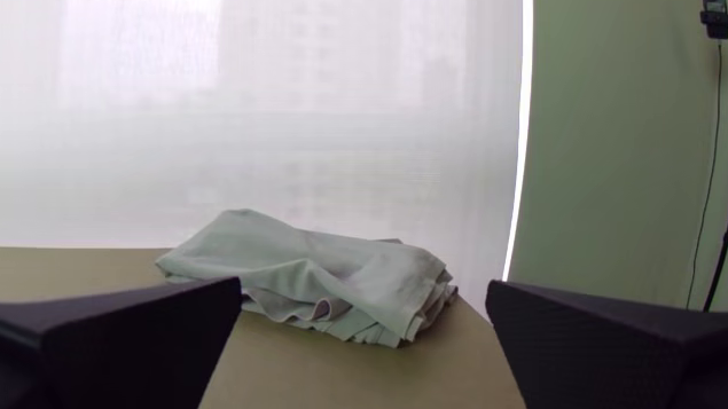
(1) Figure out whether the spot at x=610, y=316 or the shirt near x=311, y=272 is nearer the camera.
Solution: the spot at x=610, y=316
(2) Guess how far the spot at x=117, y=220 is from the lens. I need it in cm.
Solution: approx. 51.0cm
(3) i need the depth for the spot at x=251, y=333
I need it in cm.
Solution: approx. 33.7cm
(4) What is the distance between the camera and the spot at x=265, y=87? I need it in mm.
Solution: approx. 536mm
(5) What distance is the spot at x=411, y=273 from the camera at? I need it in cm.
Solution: approx. 36.6cm
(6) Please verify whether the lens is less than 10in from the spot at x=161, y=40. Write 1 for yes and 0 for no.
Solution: 0
